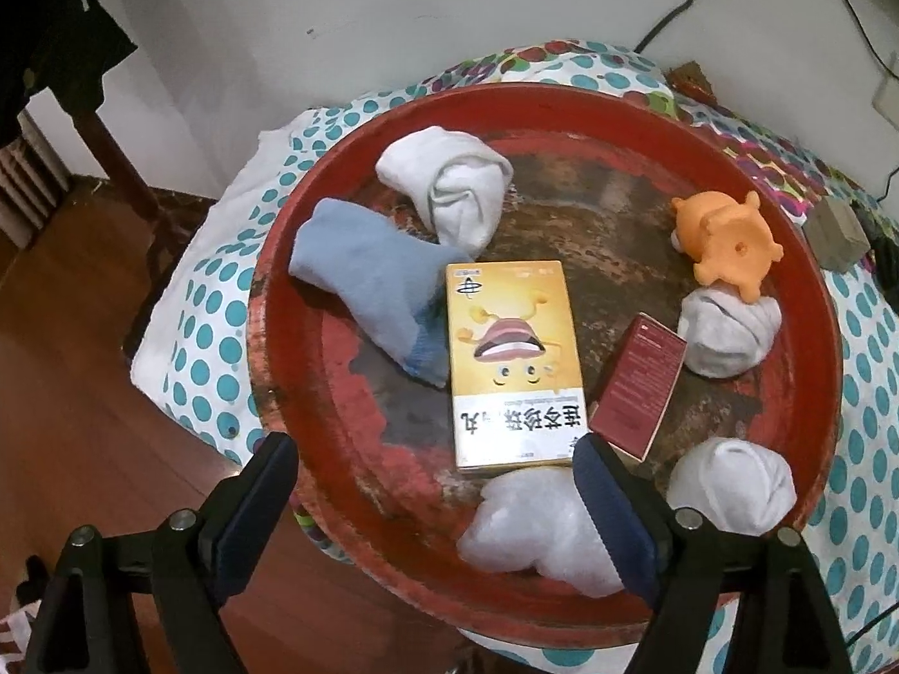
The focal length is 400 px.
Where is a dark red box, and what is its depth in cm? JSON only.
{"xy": [632, 397], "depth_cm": 14.5}
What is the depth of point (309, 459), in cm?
13.8
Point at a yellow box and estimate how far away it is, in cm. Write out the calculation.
Pixel: (518, 388)
Endpoints: (451, 368), (578, 361)
Apparent size = √((578 - 451)² + (368 - 361)²) = 127 px
Real size ≈ 5.1 cm
Depth = focal length · real size / apparent size = 400 · 5.1 / 127 = 16.1 cm
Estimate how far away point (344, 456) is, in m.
0.168
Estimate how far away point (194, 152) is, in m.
0.830
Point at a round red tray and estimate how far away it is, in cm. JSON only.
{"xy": [599, 165], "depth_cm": 25.2}
